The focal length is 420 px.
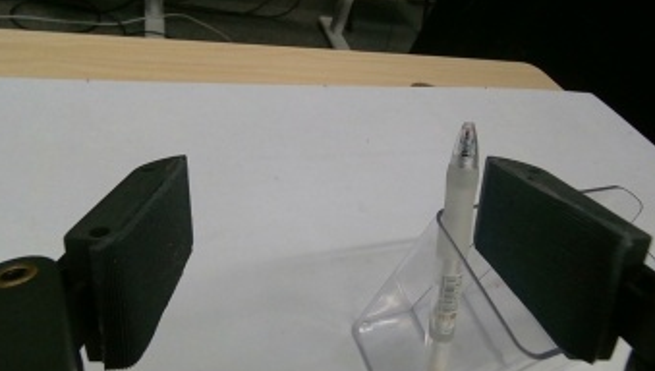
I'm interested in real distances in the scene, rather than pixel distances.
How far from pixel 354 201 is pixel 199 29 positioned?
143.2 centimetres

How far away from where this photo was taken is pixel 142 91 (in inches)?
12.41

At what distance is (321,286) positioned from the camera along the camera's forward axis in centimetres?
24.7

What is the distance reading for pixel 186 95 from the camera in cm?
32.6

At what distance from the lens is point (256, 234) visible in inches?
10.14

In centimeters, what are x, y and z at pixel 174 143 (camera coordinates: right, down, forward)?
(-10.7, -2.9, 28.8)

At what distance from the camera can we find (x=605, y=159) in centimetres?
45.2

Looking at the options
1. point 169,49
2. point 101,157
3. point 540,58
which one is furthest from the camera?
point 540,58

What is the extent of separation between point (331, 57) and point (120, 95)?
9.48 inches

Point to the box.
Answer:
[478,344]

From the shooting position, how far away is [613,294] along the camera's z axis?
0.249ft

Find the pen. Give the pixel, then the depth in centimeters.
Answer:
(451, 257), 16.7 centimeters

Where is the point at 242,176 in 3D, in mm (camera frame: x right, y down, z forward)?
(-59, -6, 286)

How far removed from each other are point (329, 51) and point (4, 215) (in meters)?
0.36

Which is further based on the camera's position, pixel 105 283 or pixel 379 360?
pixel 379 360

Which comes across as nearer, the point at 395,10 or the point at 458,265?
the point at 458,265

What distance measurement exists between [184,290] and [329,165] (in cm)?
14.4

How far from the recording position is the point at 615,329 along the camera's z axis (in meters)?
0.08

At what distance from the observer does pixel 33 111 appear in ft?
0.90
